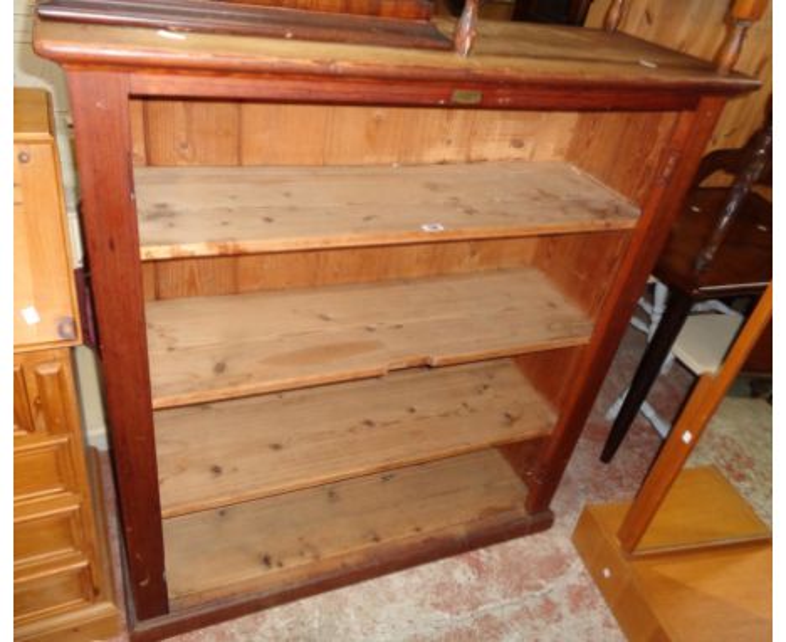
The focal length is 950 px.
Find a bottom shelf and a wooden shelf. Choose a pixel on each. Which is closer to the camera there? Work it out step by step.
Bottom shelf: at (346, 528), depth ≈ 223.5 cm
Wooden shelf: at (366, 207), depth ≈ 179.2 cm
Depths: 179.2 < 223.5
Closer to the camera: wooden shelf
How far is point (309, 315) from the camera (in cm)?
199.1
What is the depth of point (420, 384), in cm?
227.8
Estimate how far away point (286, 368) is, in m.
1.85
